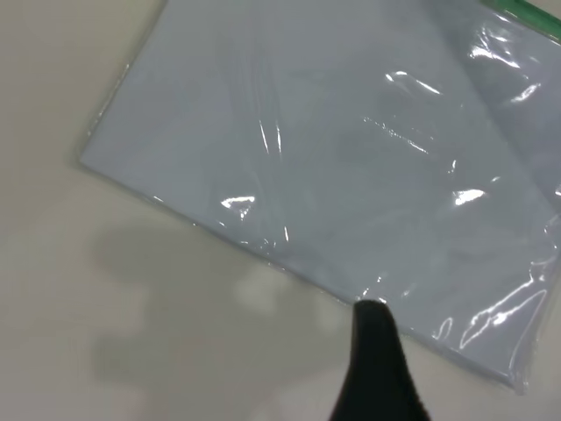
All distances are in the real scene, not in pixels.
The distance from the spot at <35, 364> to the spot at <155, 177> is 0.131 m.
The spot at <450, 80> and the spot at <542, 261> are 0.140 m apart.
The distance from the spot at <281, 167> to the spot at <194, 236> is 0.072 m.
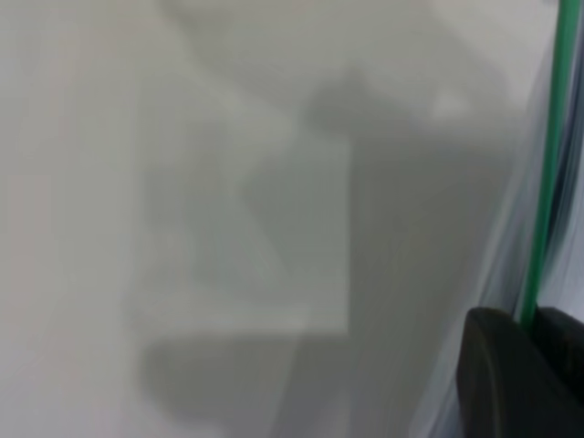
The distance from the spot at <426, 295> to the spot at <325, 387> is 0.060 m.
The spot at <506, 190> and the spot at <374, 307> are 0.084 m apart.
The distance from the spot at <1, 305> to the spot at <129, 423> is 0.072 m.
